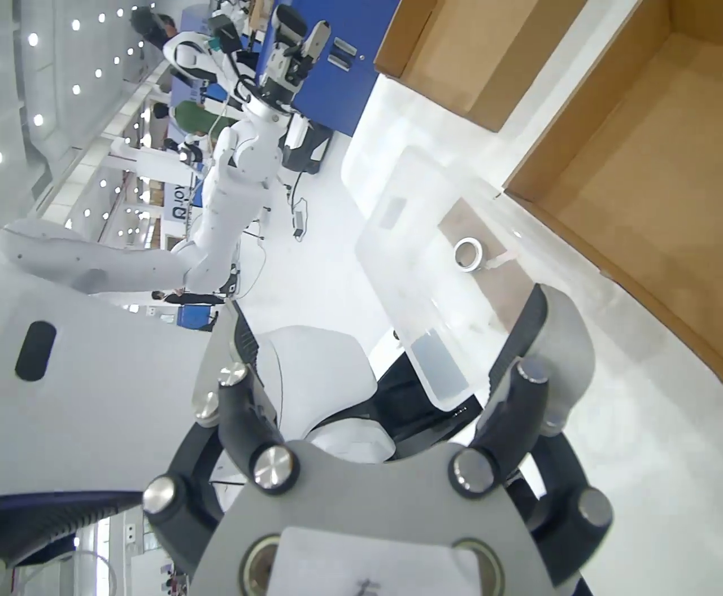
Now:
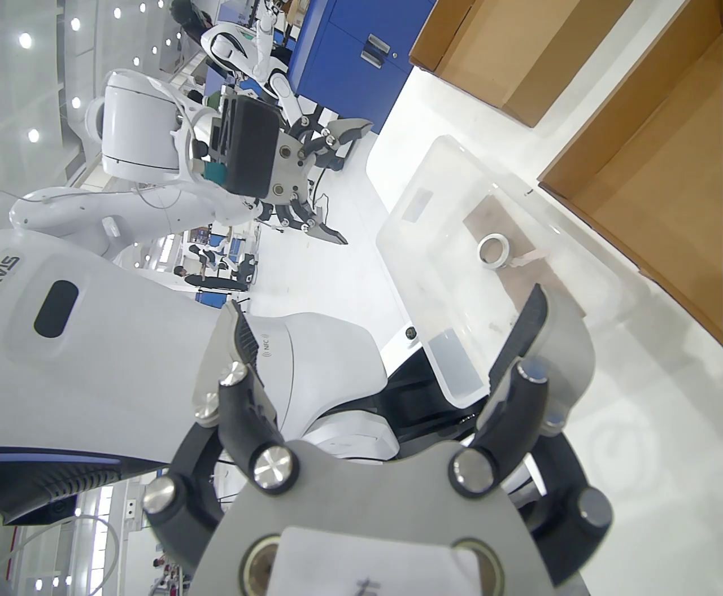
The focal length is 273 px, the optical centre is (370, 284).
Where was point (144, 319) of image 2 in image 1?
[125, 351]
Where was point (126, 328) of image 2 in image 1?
[108, 362]
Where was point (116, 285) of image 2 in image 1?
[93, 319]
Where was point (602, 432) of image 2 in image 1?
[581, 423]
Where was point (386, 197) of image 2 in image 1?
[362, 204]
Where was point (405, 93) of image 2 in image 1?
[374, 99]
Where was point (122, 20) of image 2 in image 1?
[81, 31]
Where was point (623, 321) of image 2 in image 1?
[592, 318]
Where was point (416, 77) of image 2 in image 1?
[382, 84]
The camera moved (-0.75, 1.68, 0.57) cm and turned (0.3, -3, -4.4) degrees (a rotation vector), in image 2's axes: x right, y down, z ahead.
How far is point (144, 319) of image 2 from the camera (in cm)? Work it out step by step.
Same point in image 1: (125, 351)
Lens distortion: too large to triangulate
Depth ≈ 30.4 cm
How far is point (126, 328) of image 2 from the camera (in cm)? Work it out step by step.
Same point in image 1: (108, 362)
Lens distortion: too large to triangulate
Depth ≈ 28.3 cm
